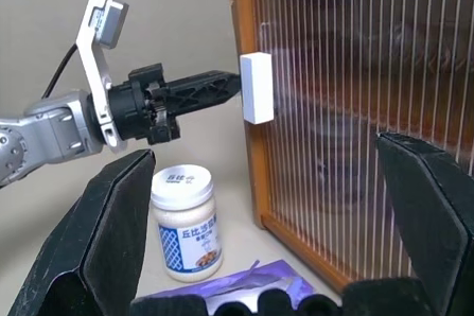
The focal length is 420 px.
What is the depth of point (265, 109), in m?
0.343
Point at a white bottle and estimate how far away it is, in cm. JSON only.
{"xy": [181, 195], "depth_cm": 33.1}
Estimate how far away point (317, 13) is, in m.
0.271
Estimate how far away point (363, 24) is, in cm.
23.8
